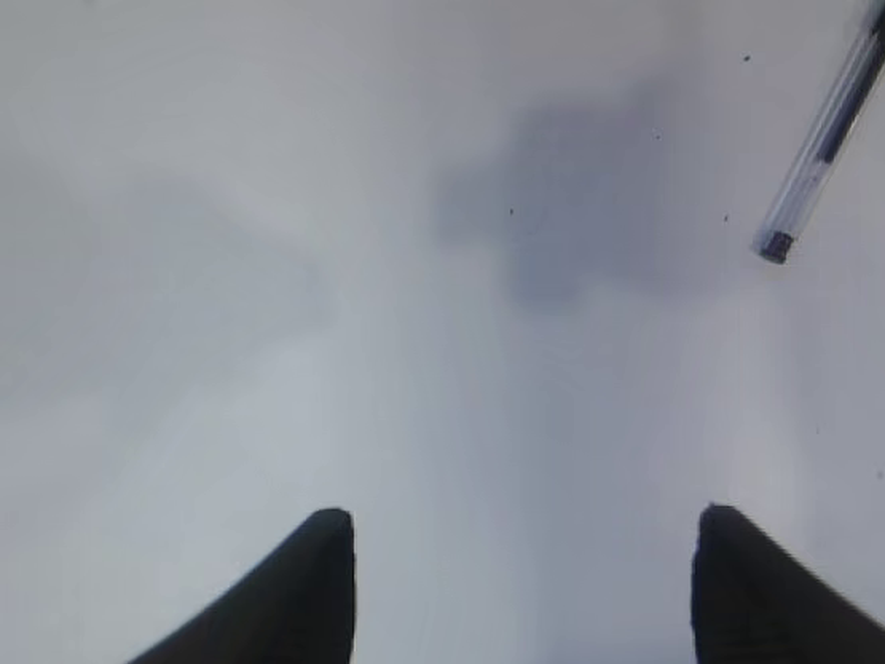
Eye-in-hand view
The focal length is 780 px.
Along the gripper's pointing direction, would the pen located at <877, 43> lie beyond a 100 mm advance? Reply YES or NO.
YES
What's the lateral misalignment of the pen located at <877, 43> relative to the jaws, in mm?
About 119 mm to the right.
